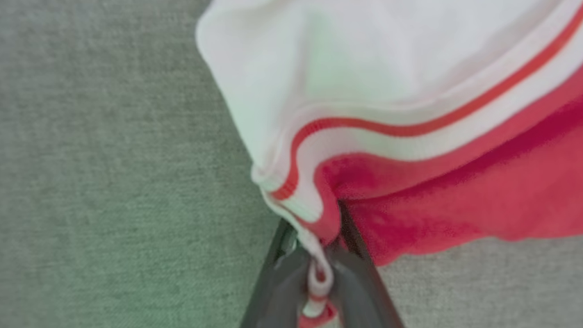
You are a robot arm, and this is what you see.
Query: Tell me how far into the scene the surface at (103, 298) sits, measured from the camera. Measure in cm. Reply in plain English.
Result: The surface at (103, 298) sits 11.3 centimetres from the camera.
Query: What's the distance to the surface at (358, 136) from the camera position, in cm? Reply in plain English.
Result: From where the picture was taken, the surface at (358, 136) is about 9.9 centimetres away.
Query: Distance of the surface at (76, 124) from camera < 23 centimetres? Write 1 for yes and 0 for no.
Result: 1
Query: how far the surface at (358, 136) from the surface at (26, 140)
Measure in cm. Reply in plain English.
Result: The straight-line distance between the surface at (358, 136) and the surface at (26, 140) is 9.6 centimetres.
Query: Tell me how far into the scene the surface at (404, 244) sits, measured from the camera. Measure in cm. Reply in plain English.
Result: From the viewpoint of this photo, the surface at (404, 244) is 10.9 centimetres away.
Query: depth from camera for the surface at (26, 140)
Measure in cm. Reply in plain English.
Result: The surface at (26, 140) appears at a camera distance of 10.4 centimetres.
